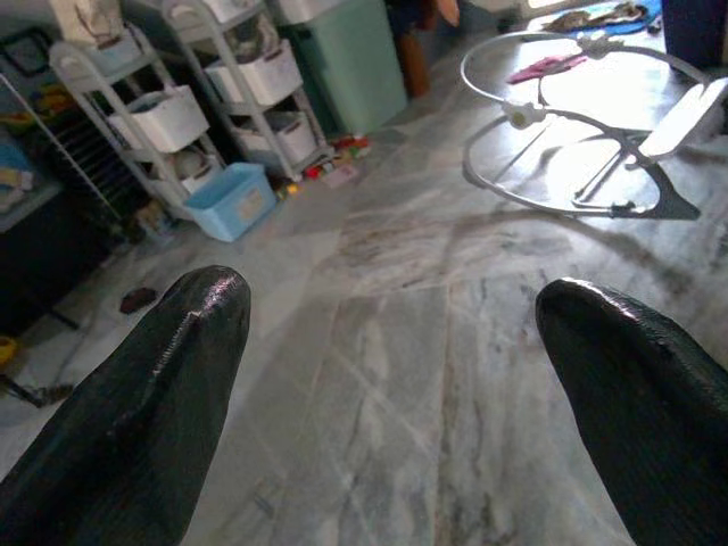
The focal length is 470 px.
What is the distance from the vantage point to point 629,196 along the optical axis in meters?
1.173

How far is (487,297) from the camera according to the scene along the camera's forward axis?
1.086m

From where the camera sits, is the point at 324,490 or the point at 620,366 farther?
the point at 324,490

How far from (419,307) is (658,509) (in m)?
1.071

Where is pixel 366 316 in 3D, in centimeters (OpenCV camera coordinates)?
(-0.2, 11.4, 116.9)

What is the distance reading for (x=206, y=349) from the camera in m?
0.076

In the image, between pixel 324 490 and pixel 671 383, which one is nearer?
pixel 671 383

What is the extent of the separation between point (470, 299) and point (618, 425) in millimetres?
1043

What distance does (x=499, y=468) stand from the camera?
0.795 m

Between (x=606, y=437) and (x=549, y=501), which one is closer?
(x=606, y=437)

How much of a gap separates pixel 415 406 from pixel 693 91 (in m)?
1.044

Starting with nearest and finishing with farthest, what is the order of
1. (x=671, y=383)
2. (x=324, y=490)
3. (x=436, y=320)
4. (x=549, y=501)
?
(x=671, y=383)
(x=549, y=501)
(x=324, y=490)
(x=436, y=320)

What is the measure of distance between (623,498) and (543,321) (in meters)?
0.038

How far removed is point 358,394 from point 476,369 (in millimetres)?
255

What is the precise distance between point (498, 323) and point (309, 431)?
0.468 metres

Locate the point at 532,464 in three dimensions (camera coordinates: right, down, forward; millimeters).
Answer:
(280, 327, 780)

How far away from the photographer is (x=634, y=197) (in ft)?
3.811

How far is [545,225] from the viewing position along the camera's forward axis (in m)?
1.200

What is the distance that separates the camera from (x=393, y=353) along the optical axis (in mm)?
1055

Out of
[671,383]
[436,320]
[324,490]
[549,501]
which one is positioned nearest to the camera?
[671,383]

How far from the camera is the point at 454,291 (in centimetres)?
113.4

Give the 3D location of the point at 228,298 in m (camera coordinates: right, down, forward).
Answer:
(-0.027, 0.005, 0.089)

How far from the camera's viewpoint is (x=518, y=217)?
4.132ft
